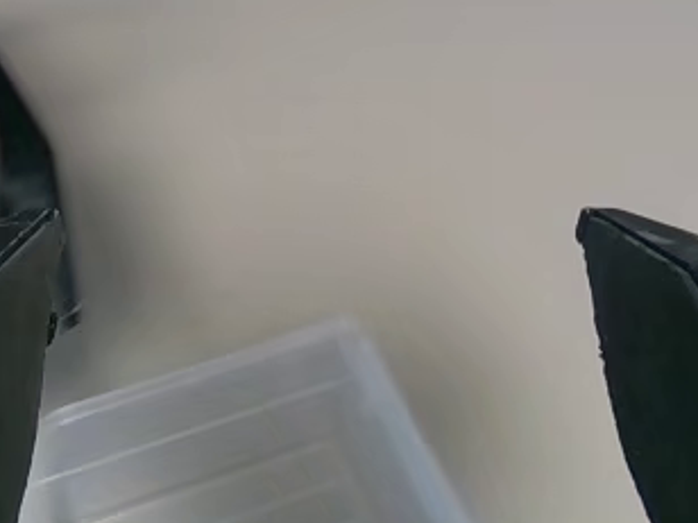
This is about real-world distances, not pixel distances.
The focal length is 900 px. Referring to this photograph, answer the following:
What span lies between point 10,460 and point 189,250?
0.749 feet

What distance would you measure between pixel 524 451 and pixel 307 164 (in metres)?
0.14

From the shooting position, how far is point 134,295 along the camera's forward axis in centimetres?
30.6

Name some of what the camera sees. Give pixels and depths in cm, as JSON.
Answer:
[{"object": "box", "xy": [239, 485], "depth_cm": 25.9}]

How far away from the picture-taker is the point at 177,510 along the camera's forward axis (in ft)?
0.83

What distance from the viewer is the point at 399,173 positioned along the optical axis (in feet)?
1.16

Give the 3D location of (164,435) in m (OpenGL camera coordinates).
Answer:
(-0.056, -0.052, -0.267)

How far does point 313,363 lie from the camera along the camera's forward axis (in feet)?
0.91

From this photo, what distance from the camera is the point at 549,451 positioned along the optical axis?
0.27 m

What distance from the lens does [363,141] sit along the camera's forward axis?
0.37 m

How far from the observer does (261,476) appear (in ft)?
0.86

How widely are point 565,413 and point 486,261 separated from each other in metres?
0.07

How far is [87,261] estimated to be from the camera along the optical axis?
314 millimetres

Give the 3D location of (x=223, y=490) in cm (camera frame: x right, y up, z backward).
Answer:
(-3.6, -6.5, -25.8)

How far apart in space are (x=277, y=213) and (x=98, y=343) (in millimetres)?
85
